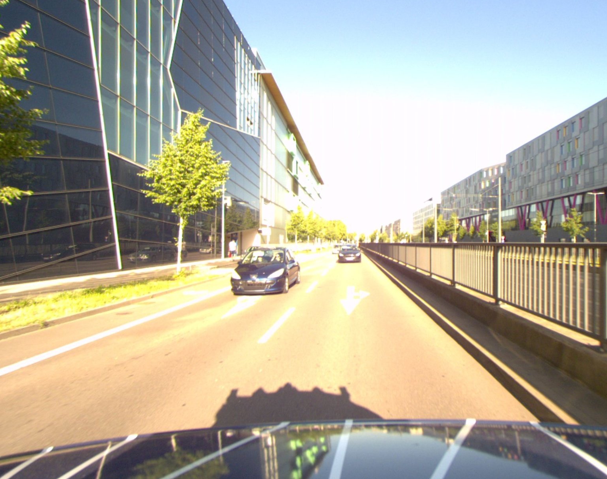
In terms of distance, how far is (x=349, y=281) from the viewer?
605 inches

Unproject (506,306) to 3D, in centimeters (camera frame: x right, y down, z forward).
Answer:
(299, 98, 492)

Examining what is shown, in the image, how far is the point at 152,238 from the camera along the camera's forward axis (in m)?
22.3

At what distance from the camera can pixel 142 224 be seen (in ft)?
70.8

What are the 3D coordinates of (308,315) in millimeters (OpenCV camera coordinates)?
(183, 1807, 8575)

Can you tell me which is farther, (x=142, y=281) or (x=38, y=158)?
(x=142, y=281)

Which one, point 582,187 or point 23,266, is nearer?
point 23,266

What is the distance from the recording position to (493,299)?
5488 mm

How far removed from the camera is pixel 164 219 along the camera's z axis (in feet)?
77.6

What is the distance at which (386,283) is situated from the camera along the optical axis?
1427 centimetres

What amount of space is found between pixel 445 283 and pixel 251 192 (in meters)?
35.4

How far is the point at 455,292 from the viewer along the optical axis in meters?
7.75

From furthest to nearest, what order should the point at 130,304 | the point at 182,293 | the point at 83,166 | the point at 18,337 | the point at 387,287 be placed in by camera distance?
the point at 83,166, the point at 182,293, the point at 387,287, the point at 130,304, the point at 18,337

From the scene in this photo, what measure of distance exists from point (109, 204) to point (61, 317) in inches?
425

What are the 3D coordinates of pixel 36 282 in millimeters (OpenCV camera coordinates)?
(-9700, 1586, 14809)

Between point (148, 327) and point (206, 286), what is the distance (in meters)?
7.40

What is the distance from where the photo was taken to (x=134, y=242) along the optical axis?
67.8 feet

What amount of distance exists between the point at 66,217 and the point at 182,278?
5.18 metres

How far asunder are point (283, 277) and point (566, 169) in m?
84.4

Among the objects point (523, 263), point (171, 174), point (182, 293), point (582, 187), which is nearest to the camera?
point (523, 263)

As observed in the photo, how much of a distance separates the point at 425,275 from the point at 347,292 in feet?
8.58

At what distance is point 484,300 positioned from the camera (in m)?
5.90

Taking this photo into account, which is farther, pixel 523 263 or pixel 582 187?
pixel 582 187
